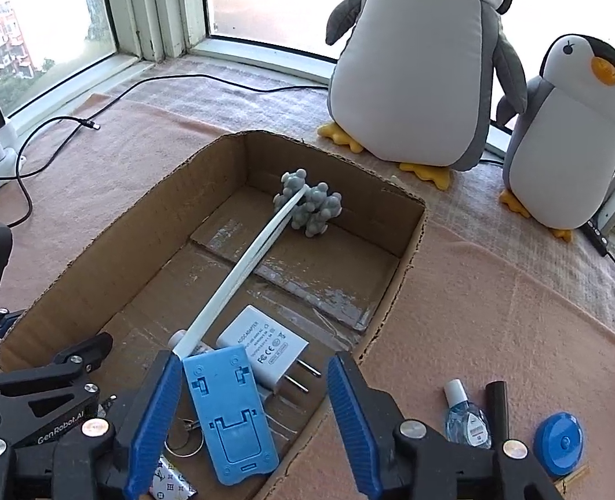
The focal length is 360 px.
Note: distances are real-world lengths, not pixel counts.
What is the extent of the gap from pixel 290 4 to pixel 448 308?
449 mm

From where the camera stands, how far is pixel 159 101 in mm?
425

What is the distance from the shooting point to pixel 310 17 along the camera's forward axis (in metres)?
0.437

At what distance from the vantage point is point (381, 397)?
9.1cm

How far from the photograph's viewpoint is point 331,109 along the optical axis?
0.376m

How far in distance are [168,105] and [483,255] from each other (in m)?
0.408

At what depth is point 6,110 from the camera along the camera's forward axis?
1.137ft

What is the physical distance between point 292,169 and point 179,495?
0.246 m

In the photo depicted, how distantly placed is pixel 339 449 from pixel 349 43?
356 mm

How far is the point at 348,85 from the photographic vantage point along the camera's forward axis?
336 mm

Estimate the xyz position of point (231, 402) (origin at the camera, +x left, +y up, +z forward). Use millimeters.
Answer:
(40, -84, 182)

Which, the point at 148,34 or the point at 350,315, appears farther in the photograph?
the point at 148,34

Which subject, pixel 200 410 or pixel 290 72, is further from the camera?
pixel 290 72

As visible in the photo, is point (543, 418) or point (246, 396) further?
point (543, 418)

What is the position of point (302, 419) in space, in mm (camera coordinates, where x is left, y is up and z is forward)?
(1, -103, 201)

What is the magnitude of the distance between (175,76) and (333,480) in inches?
20.23

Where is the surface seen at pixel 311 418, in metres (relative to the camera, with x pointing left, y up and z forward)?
(-0.005, -0.099, 0.196)

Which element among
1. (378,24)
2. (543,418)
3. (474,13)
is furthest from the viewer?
(378,24)

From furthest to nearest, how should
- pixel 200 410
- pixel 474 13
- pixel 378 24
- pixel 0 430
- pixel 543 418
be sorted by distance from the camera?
pixel 378 24
pixel 474 13
pixel 543 418
pixel 200 410
pixel 0 430

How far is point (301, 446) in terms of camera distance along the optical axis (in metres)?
0.144

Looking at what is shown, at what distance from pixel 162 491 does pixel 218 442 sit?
4.5 centimetres

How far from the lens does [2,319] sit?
160 mm

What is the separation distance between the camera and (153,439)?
0.074 m
